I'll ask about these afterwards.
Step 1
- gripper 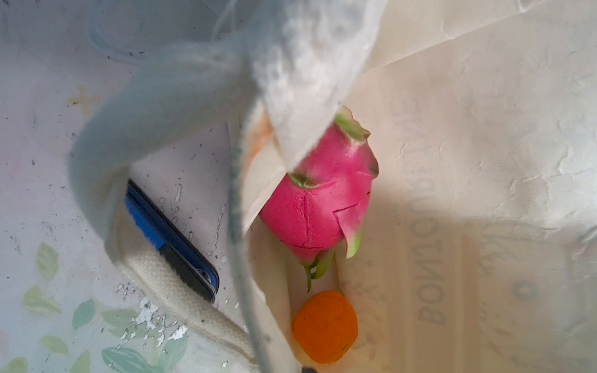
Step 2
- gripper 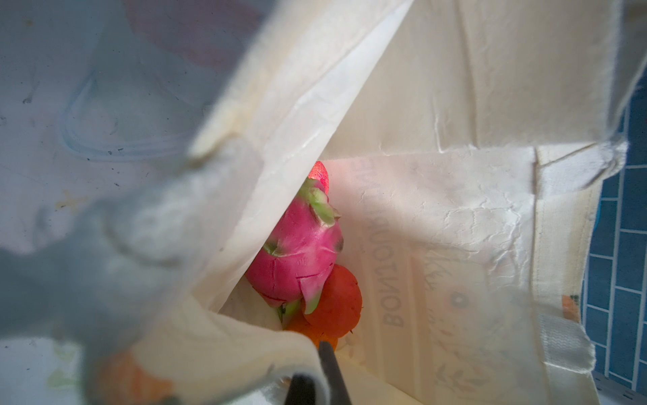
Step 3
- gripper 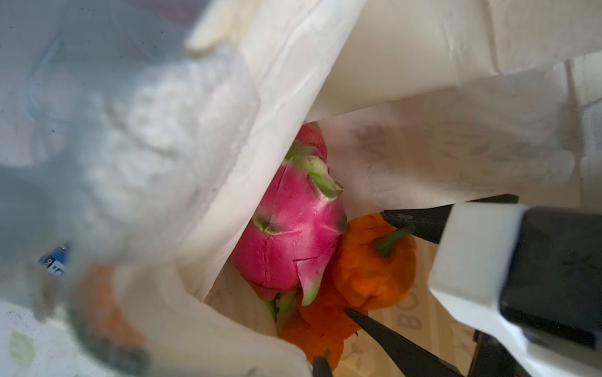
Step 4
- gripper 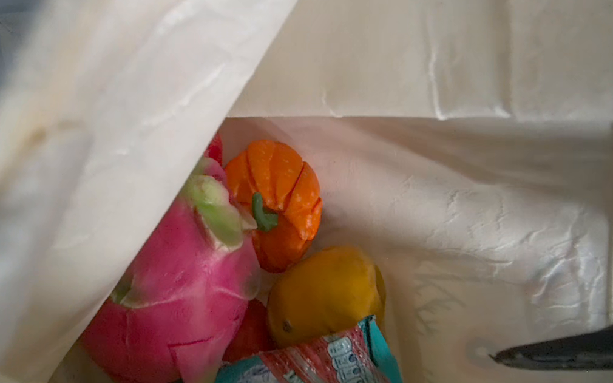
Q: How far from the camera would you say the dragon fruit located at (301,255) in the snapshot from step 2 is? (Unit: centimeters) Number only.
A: 15.2
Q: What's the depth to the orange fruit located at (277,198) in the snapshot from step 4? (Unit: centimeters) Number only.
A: 20.1
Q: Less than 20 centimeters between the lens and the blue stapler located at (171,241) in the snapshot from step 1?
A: no
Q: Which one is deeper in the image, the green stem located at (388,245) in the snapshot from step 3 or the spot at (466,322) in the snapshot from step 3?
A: green stem located at (388,245) in the snapshot from step 3
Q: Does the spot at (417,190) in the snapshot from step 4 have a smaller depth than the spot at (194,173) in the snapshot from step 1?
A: yes
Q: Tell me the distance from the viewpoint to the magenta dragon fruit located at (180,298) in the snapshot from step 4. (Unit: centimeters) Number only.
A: 16.2
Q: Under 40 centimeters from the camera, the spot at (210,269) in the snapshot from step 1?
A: yes
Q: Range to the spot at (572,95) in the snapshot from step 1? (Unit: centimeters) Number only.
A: 17.2
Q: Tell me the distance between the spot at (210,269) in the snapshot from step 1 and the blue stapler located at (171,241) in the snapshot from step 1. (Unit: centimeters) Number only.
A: 4.7
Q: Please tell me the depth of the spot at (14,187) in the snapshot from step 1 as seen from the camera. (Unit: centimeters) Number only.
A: 24.9
